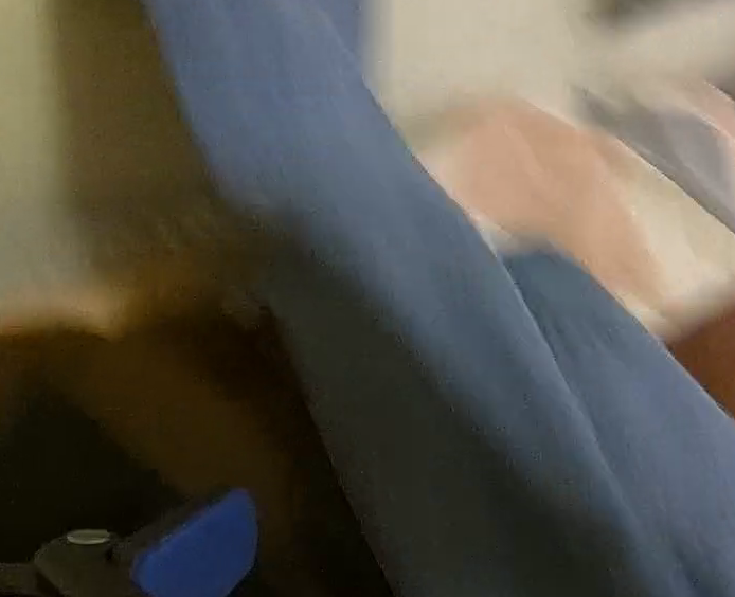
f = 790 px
> In the actual world, point <115, 476> is how far from point <674, 50>, in centimeters?
about 54.0 centimeters
> Point <555, 64>: more than 30 centimeters from the lens or not? Return a boolean.
true
> What is the direct line distance between point <467, 25> and point <84, 127>, in centimeters?
about 23.4 centimeters
